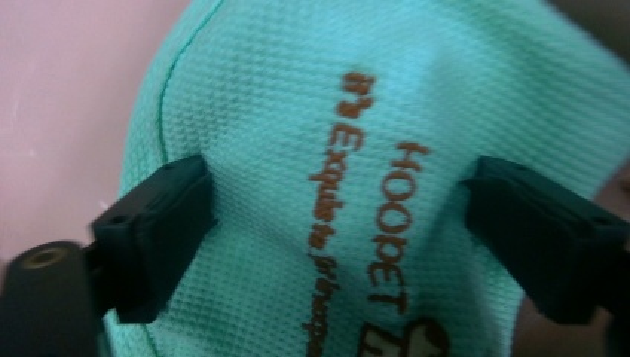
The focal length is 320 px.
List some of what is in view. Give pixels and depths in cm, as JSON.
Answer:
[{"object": "cloth", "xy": [297, 112], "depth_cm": 8.7}]

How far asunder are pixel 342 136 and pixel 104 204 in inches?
3.87

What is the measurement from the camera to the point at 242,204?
0.312 feet

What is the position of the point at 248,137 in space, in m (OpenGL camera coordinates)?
(-0.019, 0.012, -0.091)

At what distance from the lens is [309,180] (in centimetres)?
8.9

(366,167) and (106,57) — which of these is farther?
(106,57)

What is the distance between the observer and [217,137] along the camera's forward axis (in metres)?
0.094

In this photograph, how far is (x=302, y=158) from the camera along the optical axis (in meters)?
0.089

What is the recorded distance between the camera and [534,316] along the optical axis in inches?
4.21

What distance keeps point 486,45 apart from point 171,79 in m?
0.089

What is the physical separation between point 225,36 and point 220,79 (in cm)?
1.1

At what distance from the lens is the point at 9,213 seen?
127 mm

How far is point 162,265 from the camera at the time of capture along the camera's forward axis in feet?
0.235

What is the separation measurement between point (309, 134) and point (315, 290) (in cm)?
4.5

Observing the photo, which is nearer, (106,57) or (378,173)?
(378,173)

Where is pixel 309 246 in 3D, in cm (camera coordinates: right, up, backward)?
(-0.2, -1.9, -9.2)

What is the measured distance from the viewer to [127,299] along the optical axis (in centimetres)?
6.9

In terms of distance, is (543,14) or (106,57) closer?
(543,14)
